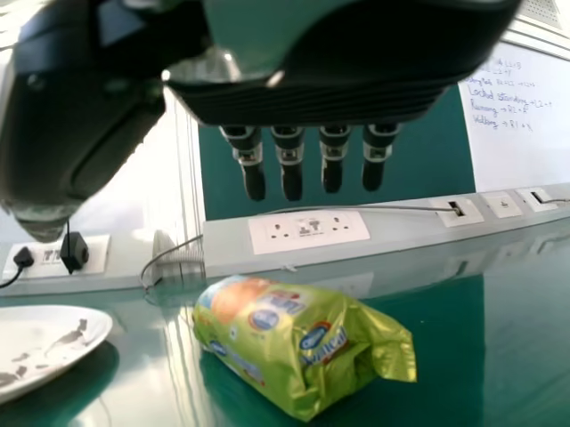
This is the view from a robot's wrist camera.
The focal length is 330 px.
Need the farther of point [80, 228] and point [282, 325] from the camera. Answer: point [80, 228]
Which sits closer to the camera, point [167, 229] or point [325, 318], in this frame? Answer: point [325, 318]
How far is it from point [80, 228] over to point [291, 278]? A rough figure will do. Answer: 436mm
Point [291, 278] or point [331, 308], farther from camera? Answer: point [291, 278]
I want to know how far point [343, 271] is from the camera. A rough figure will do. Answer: 500mm
